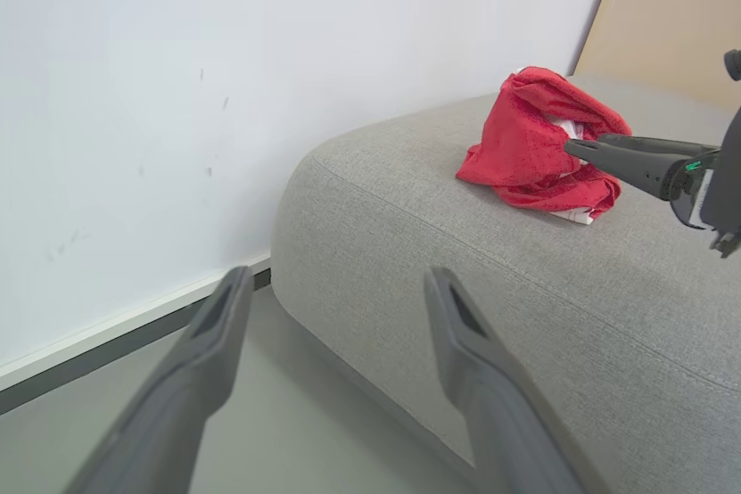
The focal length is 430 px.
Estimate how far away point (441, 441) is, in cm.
47.3
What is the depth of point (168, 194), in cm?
55.9
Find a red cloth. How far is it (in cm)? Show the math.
Location: (517, 160)
Edges: (489, 116), (618, 183)
Size in the image = sqrt((618 - 489)^2 + (183 - 116)^2) = 145 px
Physical size ≈ 13.9 cm
Distance from the camera = focal length * physical size / size in the image = 430 * 13.9 / 145 = 41.2 cm
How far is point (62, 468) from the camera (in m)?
0.493
